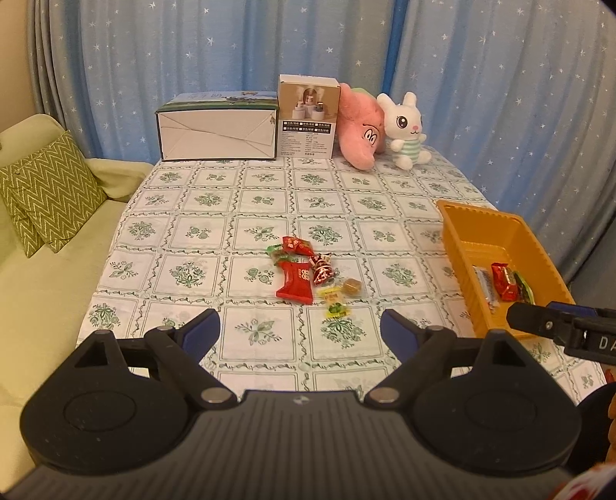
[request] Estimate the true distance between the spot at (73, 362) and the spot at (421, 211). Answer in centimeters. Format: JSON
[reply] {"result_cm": 58.1}
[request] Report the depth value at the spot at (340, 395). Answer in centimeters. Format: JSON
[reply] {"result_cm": 6.0}
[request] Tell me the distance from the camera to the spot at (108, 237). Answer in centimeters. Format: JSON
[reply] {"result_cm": 89.2}
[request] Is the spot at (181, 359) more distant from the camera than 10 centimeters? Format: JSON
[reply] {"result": false}
